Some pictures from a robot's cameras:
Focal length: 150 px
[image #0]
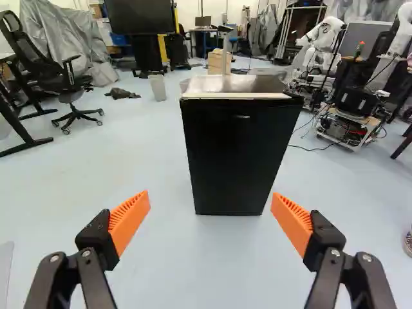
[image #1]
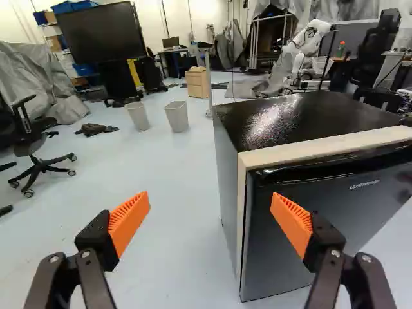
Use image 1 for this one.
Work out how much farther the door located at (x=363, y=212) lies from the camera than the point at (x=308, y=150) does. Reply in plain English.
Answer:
Along the depth axis, the door located at (x=363, y=212) lies beyond the point at (x=308, y=150) by 0.09 m.
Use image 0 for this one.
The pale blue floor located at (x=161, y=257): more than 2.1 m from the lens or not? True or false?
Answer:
False.
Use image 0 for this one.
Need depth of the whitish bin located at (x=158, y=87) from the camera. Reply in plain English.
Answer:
From where the picture was taken, the whitish bin located at (x=158, y=87) is about 2.59 m away.
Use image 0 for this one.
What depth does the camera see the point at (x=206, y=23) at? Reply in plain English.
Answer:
The depth of the point at (x=206, y=23) is 5.45 m.
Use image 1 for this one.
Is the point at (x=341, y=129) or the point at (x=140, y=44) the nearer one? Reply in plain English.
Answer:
Comparing the point at (x=341, y=129) and the point at (x=140, y=44), the smaller distance from the camera belongs to the point at (x=341, y=129).
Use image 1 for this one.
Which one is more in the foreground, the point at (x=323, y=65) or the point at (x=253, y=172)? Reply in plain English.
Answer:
In the comparison between the point at (x=323, y=65) and the point at (x=253, y=172), the closer to the camera is the point at (x=253, y=172).
